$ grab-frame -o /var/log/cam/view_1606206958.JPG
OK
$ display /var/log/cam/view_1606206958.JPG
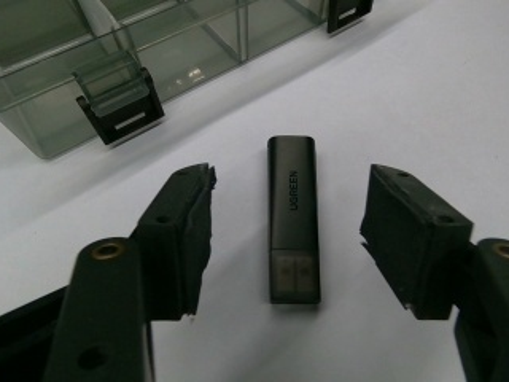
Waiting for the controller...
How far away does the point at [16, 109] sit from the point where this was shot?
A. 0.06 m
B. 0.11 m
B

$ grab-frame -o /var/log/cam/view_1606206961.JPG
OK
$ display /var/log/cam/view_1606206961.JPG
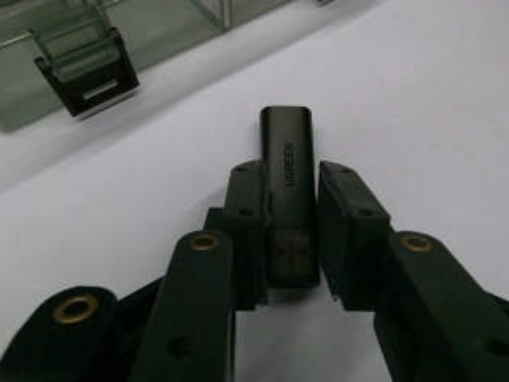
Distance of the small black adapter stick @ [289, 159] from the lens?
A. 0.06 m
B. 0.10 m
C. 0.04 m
B

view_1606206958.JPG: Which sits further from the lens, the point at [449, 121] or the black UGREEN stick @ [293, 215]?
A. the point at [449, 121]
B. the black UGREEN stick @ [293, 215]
A

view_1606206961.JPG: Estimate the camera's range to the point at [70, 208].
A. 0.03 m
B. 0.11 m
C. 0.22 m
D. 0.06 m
B

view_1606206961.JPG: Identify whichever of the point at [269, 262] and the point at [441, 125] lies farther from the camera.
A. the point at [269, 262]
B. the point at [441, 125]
B

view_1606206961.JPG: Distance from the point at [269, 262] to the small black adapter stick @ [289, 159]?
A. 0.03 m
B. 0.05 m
A

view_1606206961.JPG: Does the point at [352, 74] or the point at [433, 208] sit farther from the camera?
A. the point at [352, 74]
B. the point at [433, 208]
A

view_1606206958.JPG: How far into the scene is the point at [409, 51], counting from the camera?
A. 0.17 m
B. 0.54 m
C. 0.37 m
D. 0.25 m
A

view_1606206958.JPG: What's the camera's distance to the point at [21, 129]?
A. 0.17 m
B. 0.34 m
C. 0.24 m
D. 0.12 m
D

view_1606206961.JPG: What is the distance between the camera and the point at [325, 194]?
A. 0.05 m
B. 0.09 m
B

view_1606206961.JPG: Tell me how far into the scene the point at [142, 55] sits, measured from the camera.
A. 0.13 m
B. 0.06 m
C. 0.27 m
A

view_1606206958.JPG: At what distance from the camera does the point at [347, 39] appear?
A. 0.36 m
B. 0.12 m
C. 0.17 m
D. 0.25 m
C

